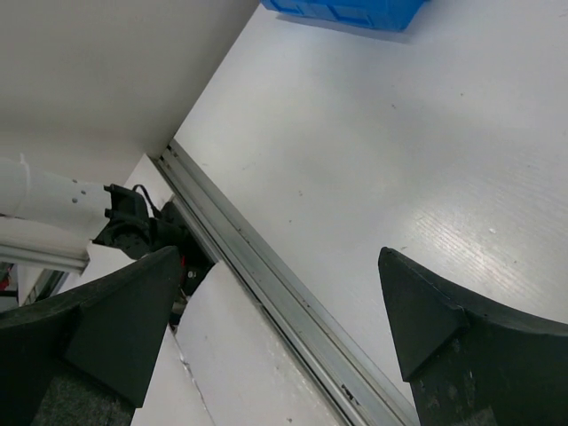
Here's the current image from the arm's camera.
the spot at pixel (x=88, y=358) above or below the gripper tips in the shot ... below
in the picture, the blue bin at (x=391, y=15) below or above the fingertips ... above
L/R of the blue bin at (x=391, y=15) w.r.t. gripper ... right
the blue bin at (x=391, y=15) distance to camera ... 16.3 inches
